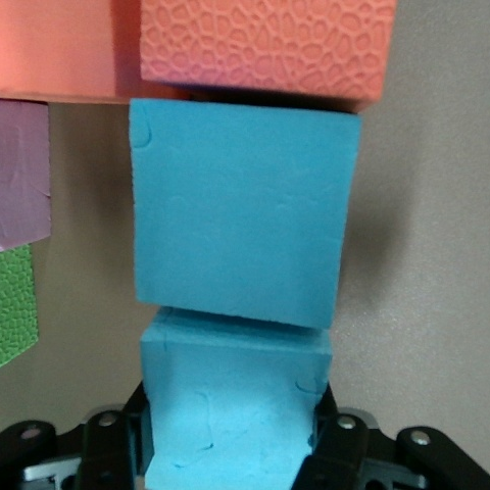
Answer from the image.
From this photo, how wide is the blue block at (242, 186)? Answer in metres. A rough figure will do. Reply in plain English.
Maybe 0.06 m.
